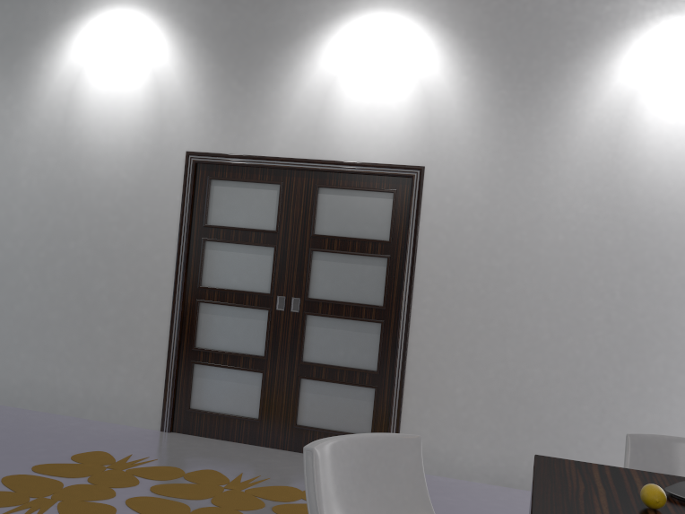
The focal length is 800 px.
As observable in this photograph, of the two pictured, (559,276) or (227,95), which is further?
(227,95)

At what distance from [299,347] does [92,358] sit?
1.62 metres

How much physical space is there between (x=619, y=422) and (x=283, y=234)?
2558mm

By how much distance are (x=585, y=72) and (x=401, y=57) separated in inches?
47.9

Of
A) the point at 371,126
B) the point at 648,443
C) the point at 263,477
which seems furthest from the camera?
the point at 371,126

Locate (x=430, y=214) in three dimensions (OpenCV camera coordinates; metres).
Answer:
(0.59, -0.28, 5.36)

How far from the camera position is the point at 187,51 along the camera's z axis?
5.83 metres

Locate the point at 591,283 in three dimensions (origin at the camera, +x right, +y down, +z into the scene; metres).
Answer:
(1.59, 0.17, 5.10)

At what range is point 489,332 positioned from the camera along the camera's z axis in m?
5.25

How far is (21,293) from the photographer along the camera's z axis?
614 cm

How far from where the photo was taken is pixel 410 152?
5407 millimetres

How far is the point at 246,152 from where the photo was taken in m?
5.70

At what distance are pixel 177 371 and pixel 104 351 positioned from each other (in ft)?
1.99

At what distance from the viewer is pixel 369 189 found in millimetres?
5485

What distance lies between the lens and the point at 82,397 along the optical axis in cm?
599

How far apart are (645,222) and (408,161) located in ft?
5.17

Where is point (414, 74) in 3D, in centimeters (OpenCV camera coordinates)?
(49, -124, 541)

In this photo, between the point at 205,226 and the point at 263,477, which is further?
the point at 205,226

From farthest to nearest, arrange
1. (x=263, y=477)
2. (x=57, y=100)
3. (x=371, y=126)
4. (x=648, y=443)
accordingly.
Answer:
1. (x=57, y=100)
2. (x=371, y=126)
3. (x=263, y=477)
4. (x=648, y=443)

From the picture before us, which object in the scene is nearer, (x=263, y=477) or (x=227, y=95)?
(x=263, y=477)

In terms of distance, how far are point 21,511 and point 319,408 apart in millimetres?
2179

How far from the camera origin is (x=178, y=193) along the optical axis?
19.1 feet

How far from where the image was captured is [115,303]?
5.94 m
